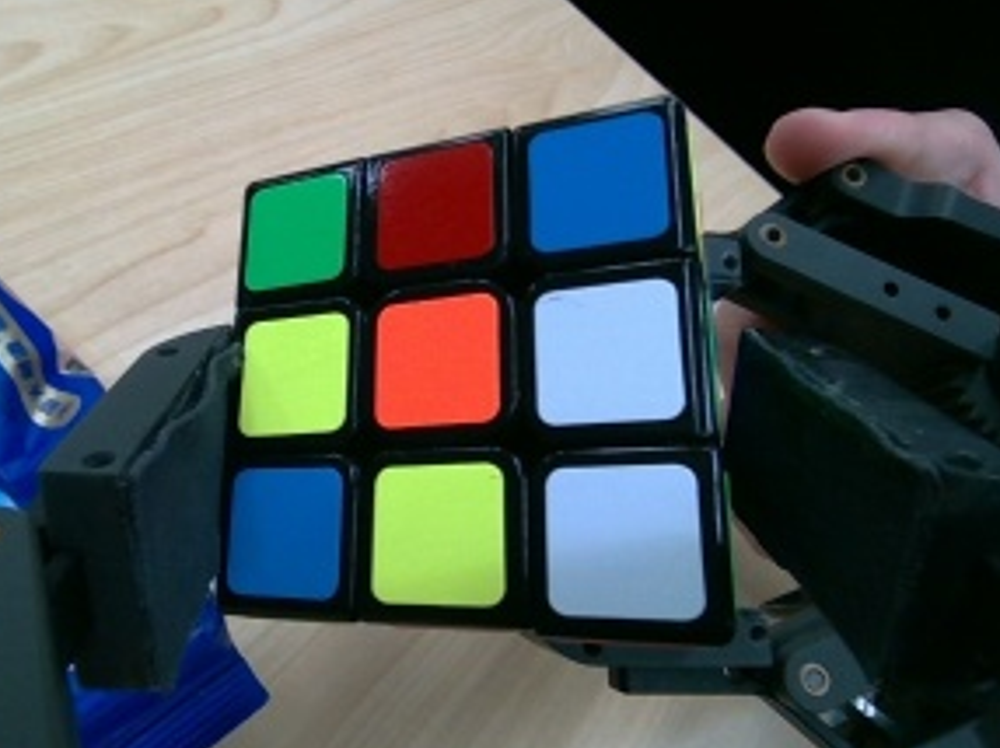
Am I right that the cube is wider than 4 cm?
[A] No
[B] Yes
B
